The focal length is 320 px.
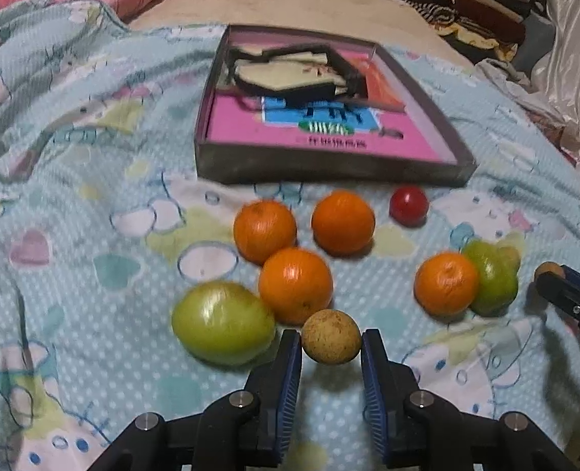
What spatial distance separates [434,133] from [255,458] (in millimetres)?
320

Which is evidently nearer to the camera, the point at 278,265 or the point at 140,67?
the point at 278,265

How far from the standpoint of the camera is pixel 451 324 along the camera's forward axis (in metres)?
0.176

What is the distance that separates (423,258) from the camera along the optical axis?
0.200 m

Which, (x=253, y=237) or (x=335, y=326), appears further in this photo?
(x=253, y=237)

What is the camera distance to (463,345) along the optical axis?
0.150 metres

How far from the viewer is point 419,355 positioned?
14.4 centimetres

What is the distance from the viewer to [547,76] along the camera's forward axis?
1112 mm

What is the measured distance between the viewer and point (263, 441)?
61 mm

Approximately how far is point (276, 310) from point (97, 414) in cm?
10.6

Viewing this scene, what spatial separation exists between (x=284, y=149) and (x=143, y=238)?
4.08 inches

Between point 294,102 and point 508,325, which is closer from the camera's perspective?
point 508,325

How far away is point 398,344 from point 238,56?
32.4 cm

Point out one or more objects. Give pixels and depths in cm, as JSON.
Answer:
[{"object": "red tomato", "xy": [409, 206], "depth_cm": 20.9}, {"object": "smaller green fruit", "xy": [492, 276], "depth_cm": 17.4}, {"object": "shallow grey box", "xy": [337, 166], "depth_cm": 21.5}, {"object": "large green fruit", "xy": [222, 323], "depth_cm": 13.0}, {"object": "small round yellow-brown fruit", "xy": [330, 336], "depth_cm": 11.1}]

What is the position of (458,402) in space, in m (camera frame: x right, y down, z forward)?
(0.090, 0.092, 0.136)

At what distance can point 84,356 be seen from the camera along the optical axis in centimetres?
12.2

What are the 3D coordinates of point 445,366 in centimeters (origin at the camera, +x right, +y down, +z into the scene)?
(8.3, 7.1, 14.4)

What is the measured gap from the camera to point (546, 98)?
1037 millimetres
